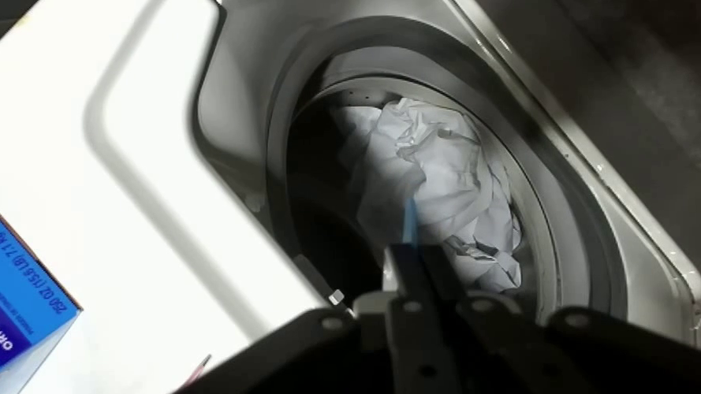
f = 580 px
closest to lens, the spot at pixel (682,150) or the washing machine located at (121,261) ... washing machine located at (121,261)
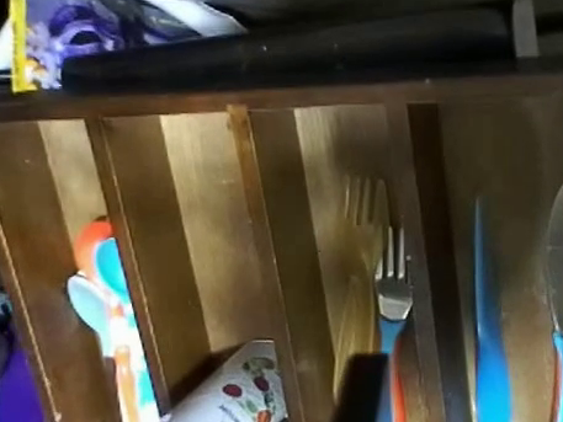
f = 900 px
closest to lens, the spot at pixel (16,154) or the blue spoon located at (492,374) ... blue spoon located at (492,374)
